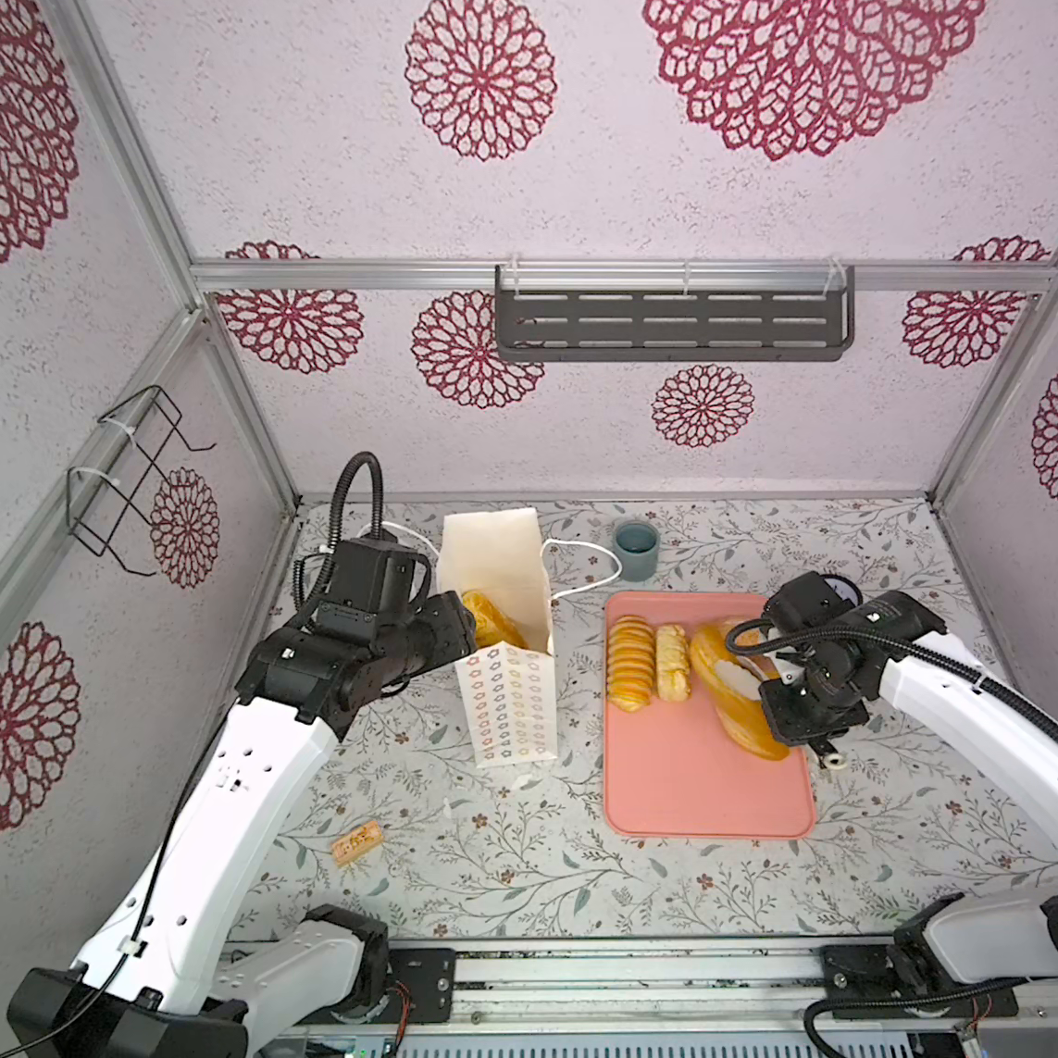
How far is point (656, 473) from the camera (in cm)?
126.2
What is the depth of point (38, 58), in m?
0.71
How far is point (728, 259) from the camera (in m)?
0.95
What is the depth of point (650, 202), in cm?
89.1
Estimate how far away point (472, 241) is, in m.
0.93
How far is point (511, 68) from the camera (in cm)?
77.6
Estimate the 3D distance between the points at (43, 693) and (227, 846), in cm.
45.8
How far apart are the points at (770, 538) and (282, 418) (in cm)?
84.7
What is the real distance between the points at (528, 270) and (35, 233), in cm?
53.8
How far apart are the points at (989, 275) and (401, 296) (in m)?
0.83
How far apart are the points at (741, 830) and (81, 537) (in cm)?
81.4
